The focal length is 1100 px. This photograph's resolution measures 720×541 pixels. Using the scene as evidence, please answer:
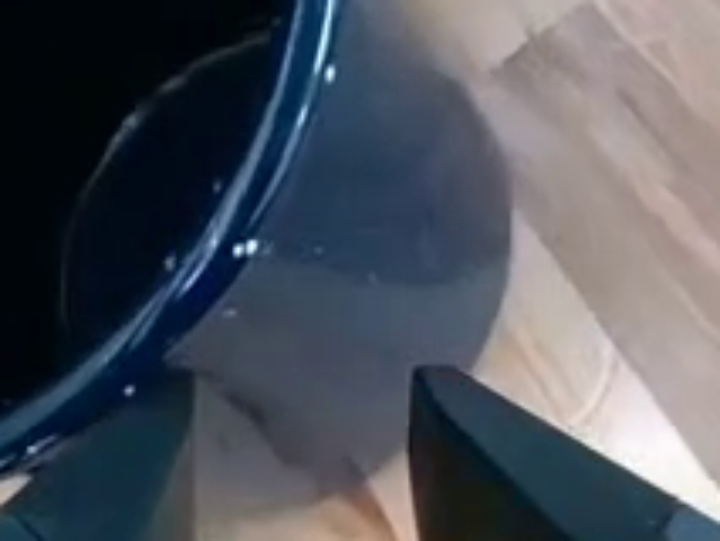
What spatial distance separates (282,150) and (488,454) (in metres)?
0.031

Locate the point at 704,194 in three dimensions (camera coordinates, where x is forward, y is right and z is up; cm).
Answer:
(17.8, 5.2, 1.2)

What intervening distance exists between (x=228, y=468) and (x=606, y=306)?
0.069 m

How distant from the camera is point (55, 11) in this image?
0.566 feet

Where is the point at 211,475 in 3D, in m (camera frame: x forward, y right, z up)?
(0.193, -0.027, -0.036)

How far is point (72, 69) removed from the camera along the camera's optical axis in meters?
0.182

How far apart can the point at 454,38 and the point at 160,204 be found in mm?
60

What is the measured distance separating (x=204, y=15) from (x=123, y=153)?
30 millimetres

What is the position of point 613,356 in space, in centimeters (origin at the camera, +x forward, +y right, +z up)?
(17.6, 3.8, -1.3)

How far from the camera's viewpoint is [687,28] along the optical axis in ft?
0.605

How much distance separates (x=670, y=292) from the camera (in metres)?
0.176

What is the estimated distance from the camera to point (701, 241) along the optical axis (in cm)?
17.6

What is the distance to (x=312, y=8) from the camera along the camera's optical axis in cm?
9.6

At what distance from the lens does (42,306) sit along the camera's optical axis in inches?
7.22

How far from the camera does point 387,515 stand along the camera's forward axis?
181 millimetres

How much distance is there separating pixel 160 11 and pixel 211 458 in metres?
0.078

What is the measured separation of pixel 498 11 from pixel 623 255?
0.160ft

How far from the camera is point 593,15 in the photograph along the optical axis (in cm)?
19.0
